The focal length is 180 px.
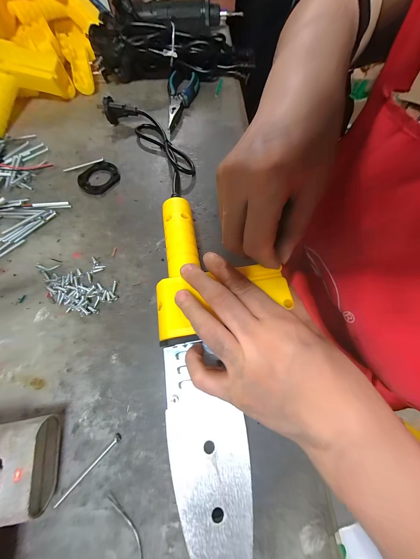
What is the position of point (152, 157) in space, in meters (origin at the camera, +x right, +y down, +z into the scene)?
(-0.088, -0.189, 0.283)

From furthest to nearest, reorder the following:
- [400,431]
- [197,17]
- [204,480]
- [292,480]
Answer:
[197,17], [292,480], [204,480], [400,431]

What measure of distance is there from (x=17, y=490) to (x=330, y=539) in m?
0.237

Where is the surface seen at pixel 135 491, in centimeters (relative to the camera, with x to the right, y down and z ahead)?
(-6.1, 17.6, 15.2)

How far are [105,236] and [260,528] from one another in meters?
0.319

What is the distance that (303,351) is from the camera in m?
0.112

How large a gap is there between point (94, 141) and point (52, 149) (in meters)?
0.066

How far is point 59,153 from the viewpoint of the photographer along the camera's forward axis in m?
0.288

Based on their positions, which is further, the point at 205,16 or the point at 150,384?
the point at 205,16

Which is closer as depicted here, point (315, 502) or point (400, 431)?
point (400, 431)

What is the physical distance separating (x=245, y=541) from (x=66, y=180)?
1.391 feet

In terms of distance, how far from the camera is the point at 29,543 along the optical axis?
0.467ft

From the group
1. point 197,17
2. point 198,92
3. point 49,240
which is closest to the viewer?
point 49,240

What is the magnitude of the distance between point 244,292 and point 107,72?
485mm

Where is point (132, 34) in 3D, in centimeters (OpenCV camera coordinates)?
(-13.0, -41.5, 30.9)

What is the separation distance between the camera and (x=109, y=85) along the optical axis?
0.352 m

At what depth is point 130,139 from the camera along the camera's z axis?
0.971 ft

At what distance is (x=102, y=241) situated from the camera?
23.5cm

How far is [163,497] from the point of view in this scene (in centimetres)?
15.1

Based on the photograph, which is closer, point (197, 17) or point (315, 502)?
point (315, 502)

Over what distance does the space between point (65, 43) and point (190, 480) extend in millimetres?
682

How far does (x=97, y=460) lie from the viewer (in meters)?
0.158

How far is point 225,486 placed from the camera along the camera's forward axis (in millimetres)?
131
